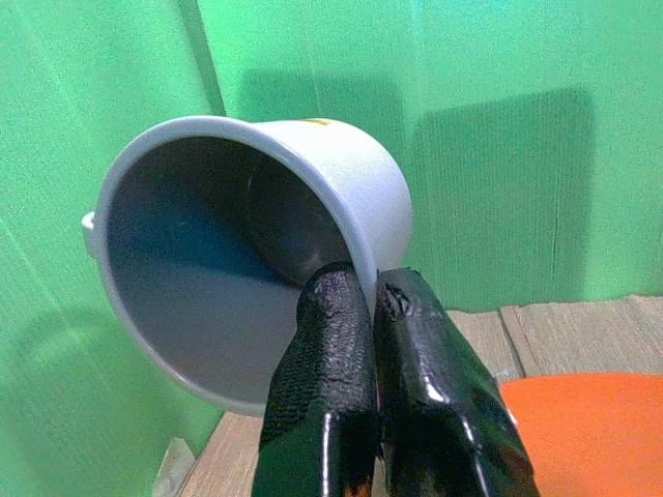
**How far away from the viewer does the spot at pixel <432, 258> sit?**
approximately 38.0 centimetres

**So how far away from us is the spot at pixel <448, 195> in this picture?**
approximately 35.4 centimetres

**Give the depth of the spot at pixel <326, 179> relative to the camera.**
approximately 7.9 centimetres

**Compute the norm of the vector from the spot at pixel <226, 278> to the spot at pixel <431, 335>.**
approximately 10.1 centimetres

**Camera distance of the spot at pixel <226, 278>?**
approximately 15.2 centimetres

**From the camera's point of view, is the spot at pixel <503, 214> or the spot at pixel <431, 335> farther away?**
the spot at pixel <503, 214>

